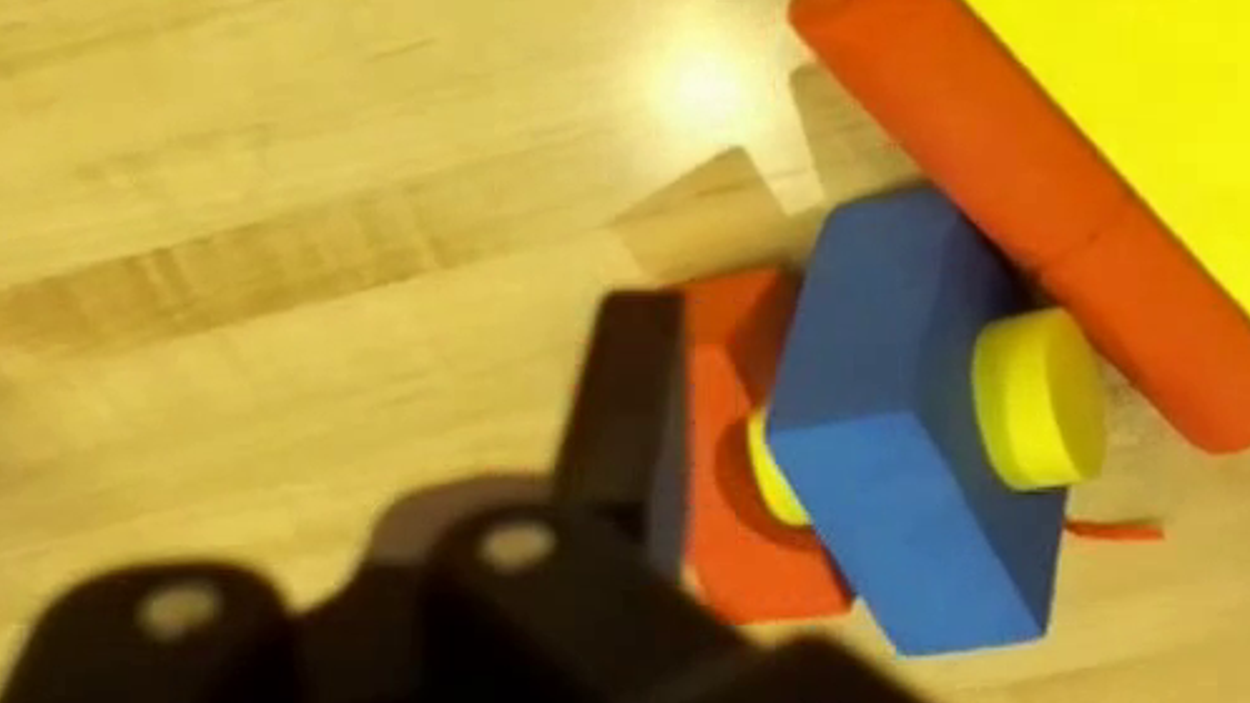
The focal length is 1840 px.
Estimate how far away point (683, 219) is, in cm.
45.0
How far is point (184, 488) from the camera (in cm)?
50.2
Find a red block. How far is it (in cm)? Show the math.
Location: (1047, 189)
Edges: (993, 239), (1095, 149)
Size in pixels = sqrt((1095 - 993)^2 + (239 - 149)^2) = 136 px
Physical size: about 3.1 cm
Depth = focal length * physical size / size in pixels = 1840 * 3.1 / 136 = 41.9 cm
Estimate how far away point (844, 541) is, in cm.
40.2
